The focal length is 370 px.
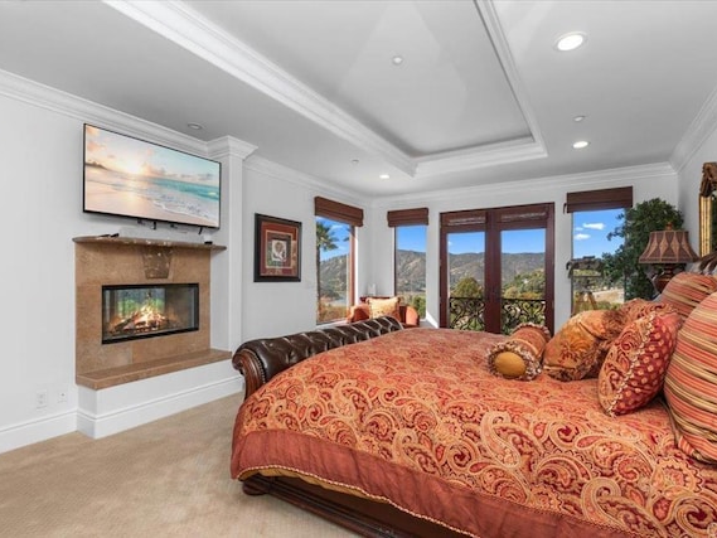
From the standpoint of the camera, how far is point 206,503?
1977 mm

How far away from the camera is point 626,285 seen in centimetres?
429

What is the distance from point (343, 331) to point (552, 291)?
3.48 meters

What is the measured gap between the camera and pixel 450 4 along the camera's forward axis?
208 centimetres

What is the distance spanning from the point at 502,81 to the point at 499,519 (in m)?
2.95

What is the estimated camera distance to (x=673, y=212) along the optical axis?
12.6ft

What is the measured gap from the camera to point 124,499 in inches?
79.7

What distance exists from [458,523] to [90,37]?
10.3ft

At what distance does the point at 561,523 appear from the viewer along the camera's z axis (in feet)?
3.82

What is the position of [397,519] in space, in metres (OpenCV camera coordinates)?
(0.17, 1.07, 1.57)

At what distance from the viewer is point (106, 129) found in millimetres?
3172

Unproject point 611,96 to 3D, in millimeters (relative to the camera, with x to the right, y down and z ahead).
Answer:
(1902, -1296, 2708)

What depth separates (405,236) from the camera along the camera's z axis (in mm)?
6244

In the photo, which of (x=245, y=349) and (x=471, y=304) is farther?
(x=471, y=304)

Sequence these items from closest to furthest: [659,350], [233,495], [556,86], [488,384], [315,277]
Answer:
[659,350]
[488,384]
[233,495]
[556,86]
[315,277]

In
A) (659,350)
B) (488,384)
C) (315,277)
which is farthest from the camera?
(315,277)

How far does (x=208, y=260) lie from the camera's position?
402 cm

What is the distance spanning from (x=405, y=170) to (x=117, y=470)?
13.3 feet

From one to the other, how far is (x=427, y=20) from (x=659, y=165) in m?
3.76

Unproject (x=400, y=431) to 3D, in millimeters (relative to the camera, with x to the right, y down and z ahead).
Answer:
(172, 667, 1506)

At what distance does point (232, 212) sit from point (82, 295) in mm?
1487

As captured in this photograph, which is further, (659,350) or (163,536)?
(163,536)
